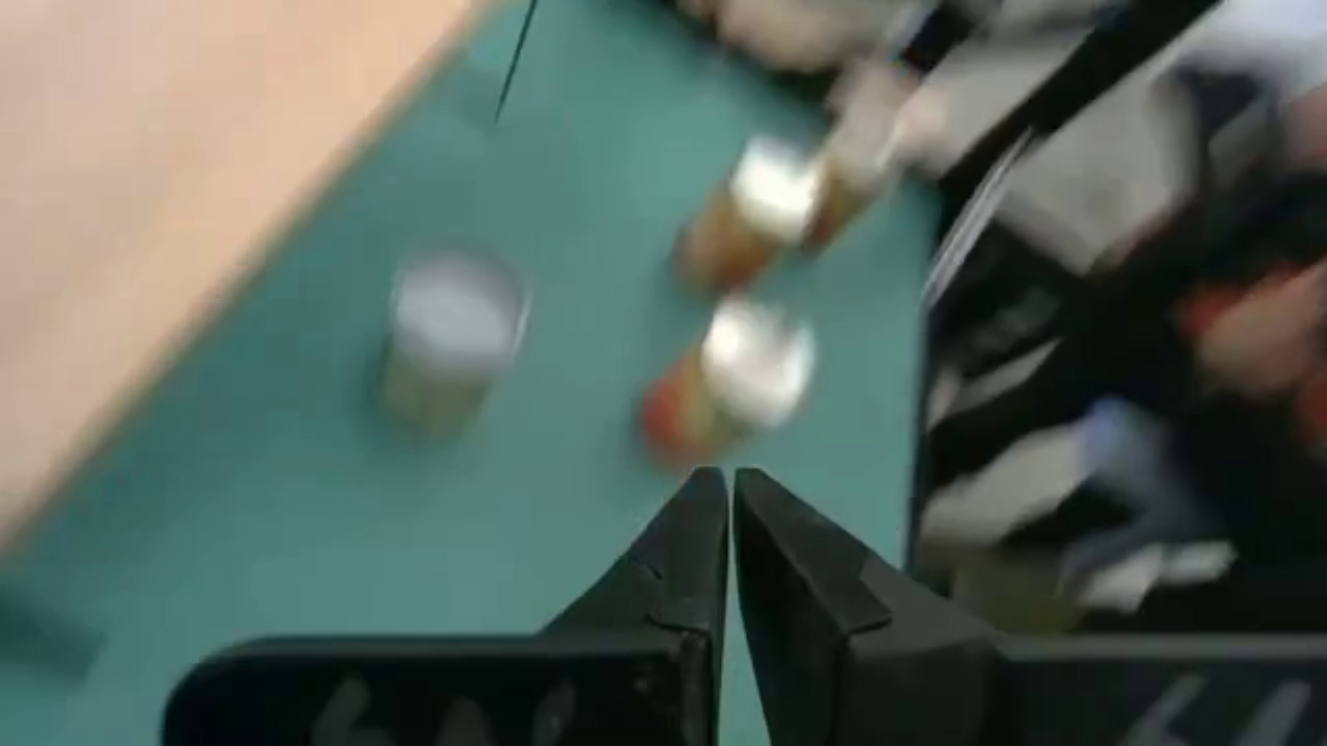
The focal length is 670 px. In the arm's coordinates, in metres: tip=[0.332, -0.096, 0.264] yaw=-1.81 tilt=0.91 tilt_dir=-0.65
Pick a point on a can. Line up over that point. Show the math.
Can: pixel (730, 392)
Going straight down, the gripper lands at: (440, 641)
Gap right in the picture ≈ 0.115 m
Gap up in the picture ≈ 0.119 m
Picture right, in the arm's axes = (cos(yaw), sin(yaw)) = (cos(-1.81), sin(-1.81)) = (-0.237, -0.972)
Picture up, in the arm's axes = (-sin(yaw), cos(yaw)) = (0.972, -0.237)
Move = gap right * picture right + gap up * picture up = 0.115 * (-0.237, -0.972) + 0.119 * (0.972, -0.237) = (0.088, -0.140) m
Target = tip + move = (0.332, -0.096) + (0.088, -0.140) = (0.420, -0.236) m
Length of the move = sqrt(0.088^2 + (-0.140)^2) = 0.165 m
Lined up before moving (within 0.02 m)? 0.165 >= 0.02, so no
